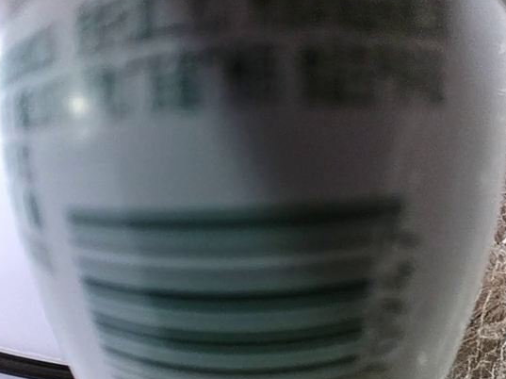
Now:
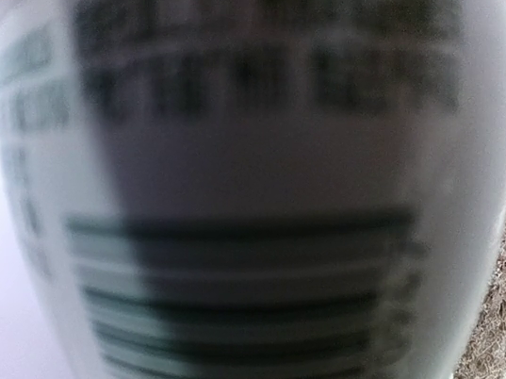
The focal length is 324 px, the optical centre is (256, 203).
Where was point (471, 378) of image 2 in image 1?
out of view
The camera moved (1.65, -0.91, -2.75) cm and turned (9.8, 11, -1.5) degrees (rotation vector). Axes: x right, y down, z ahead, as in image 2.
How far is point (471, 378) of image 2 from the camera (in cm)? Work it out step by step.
Match in image 1: out of view, so can't triangulate
Depth ≈ 23.1 cm
